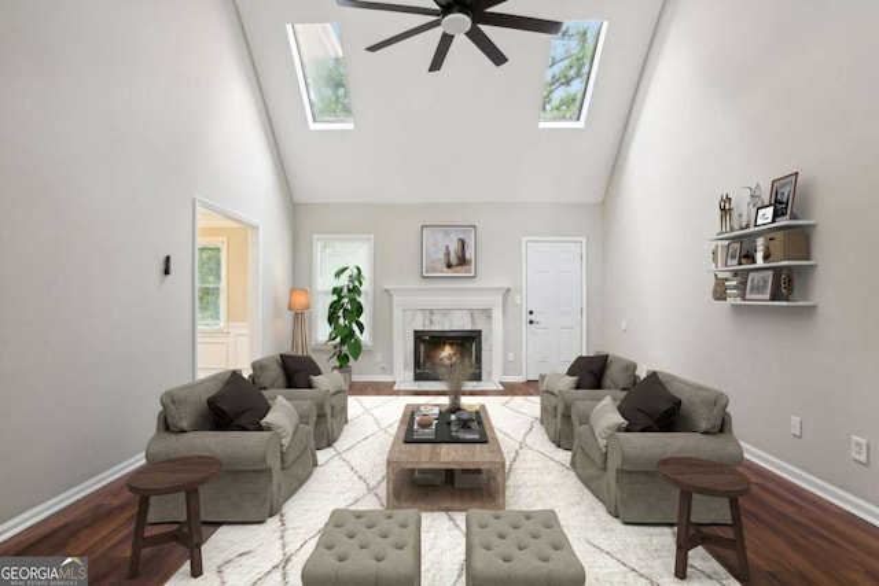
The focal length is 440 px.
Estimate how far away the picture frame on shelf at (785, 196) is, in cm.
319.9
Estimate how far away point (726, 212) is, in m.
3.809
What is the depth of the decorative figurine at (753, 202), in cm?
352.5
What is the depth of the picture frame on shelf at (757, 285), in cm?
343.2
